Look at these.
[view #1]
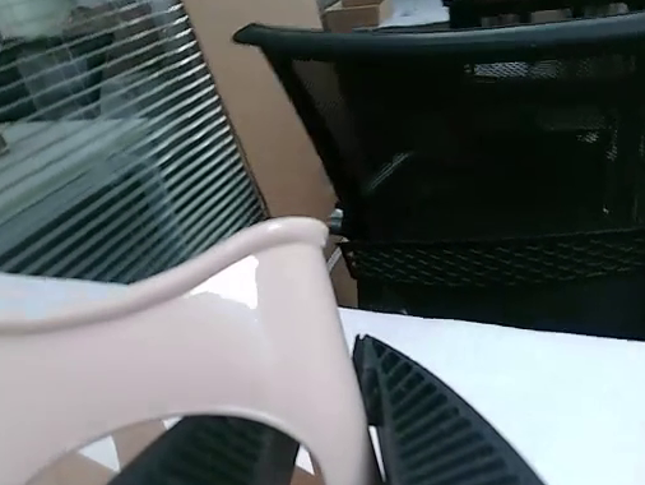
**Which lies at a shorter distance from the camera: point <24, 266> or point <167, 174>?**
point <24, 266>

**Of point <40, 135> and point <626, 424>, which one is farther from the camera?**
point <40, 135>

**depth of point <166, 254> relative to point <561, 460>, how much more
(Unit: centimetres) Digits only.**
77.1

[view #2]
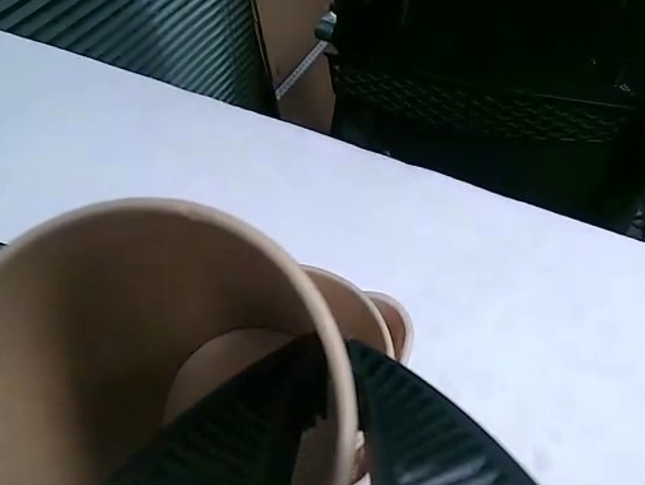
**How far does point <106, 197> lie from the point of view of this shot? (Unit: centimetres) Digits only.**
45.7

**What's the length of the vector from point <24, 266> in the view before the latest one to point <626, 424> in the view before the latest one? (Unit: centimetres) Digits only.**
82.1

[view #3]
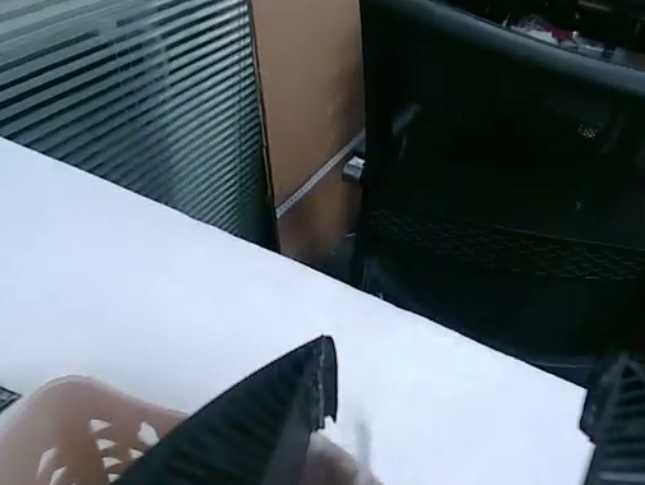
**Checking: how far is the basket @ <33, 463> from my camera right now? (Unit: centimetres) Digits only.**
23.9

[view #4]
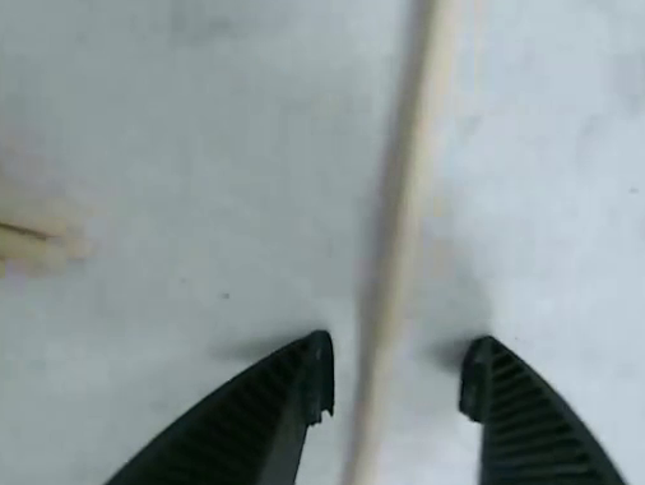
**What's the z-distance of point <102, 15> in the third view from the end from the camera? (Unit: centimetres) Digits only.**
93.0

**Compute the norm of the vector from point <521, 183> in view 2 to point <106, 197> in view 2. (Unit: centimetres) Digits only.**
51.5

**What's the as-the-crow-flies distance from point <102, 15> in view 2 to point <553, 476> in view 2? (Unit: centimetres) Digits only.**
91.3

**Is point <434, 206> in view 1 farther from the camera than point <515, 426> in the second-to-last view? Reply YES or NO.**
YES

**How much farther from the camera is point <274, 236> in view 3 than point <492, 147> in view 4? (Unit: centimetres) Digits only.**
144.8

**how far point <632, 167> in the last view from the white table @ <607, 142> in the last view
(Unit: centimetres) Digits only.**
0.8

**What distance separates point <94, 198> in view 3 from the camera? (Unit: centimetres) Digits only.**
58.5

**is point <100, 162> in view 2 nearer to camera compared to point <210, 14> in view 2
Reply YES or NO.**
YES

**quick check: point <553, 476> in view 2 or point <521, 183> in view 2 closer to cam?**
point <553, 476> in view 2

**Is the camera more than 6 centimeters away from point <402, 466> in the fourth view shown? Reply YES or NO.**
YES

